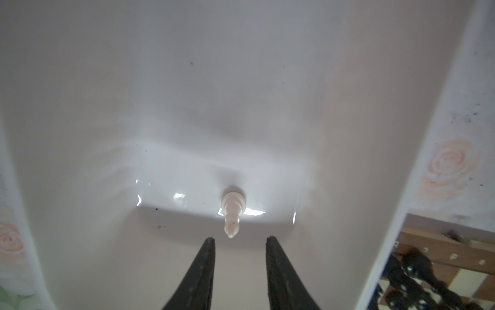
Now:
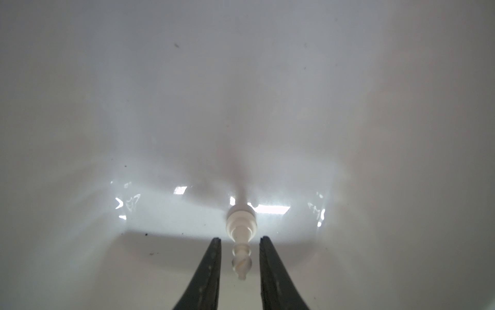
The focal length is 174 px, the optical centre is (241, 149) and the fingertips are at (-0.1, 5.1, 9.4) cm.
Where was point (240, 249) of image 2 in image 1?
[230, 217]
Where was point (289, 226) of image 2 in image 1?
[273, 207]
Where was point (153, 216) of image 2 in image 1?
[163, 194]
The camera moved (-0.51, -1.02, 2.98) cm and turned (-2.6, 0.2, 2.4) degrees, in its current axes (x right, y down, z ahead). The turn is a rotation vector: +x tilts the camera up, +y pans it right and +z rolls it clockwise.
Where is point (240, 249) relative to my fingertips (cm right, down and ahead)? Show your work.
In image 1: (230, 217)
Lens distortion: small
Corrected for the turn = (230, 217) rotated by (2.6, -0.2, -2.4) degrees = (232, 208)
Parallax in y = 208 - 249 = -41 px
Pixels from centre = 208 - 149 = 59 px
Depth = (focal length * move down - pixels from centre * move ahead) / parallax = (174 * (-1.02) - 59 * 2.98) / (-41) = (-177.48 - 175.82) / (-41) = -353.3 / (-41) = 8.6 cm
Right of the camera ≈ -0.1 cm
Down from the camera ≈ 4.6 cm
From the fingertips = (right, down, depth) - fingertips = (-0.1, 4.6, 8.6) - (-0.1, 5.1, 9.4) = (0.0, -0.5, -0.8) cm
If I closed now, would that point be between the fingertips? yes
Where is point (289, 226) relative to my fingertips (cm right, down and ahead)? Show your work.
In image 1: (273, 207)
Lens distortion: small
Corrected for the turn = (273, 207) rotated by (2.6, -0.2, -2.4) degrees = (274, 197)
Parallax in y = 197 - 226 = -29 px
Pixels from centre = 197 - 149 = 48 px
Depth = (focal length * move down - pixels from centre * move ahead) / parallax = (174 * (-1.02) - 48 * 2.98) / (-29) = (-177.48 - 143.04) / (-29) = -320.52 / (-29) = 11.1 cm
Right of the camera ≈ 3.0 cm
Down from the camera ≈ 4.6 cm
From the fingertips = (right, down, depth) - fingertips = (3.0, 4.6, 11.1) - (-0.1, 5.1, 9.4) = (3.1, -0.5, 1.7) cm
If I closed now, would that point be between the fingertips? no
